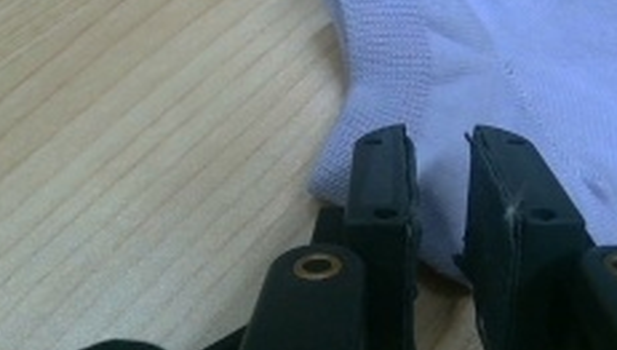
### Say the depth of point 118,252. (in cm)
About 12 centimetres from the camera.

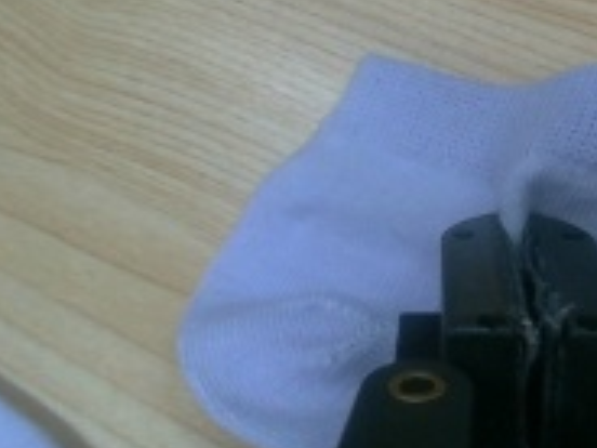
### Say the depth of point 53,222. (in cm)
About 14 centimetres from the camera.

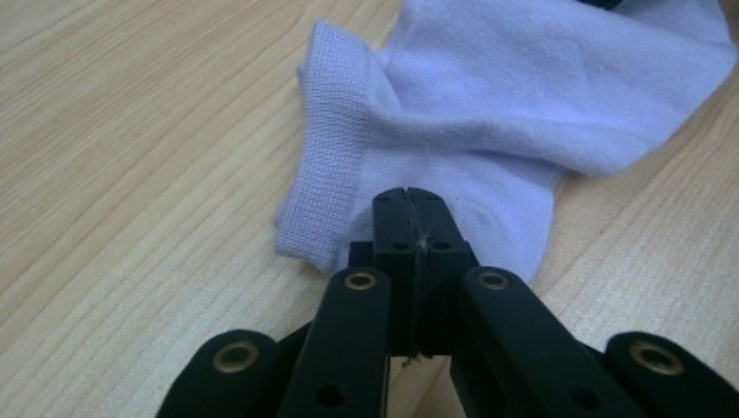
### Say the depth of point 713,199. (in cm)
About 12 centimetres from the camera.

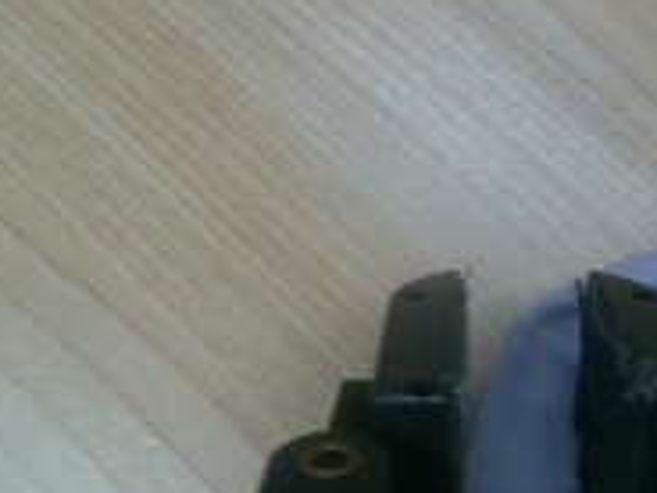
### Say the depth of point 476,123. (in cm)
About 13 centimetres from the camera.

